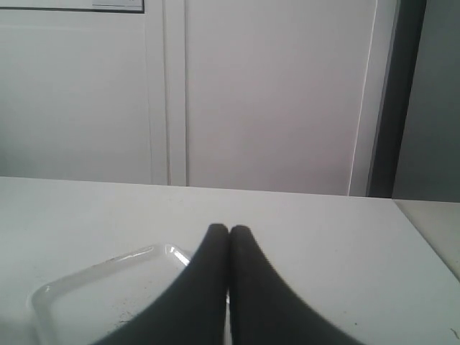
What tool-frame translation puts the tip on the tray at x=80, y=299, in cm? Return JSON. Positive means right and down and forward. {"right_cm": -17.6, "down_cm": 23.8, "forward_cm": 24.3}
